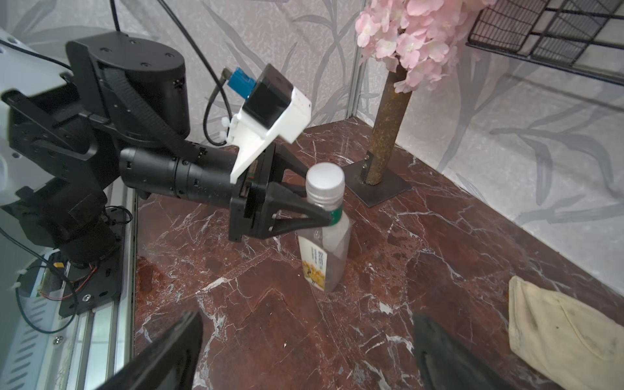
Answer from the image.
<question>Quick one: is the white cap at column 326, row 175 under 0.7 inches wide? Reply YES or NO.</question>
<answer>NO.</answer>
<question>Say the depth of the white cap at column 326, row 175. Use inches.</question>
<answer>About 8.9 inches.</answer>
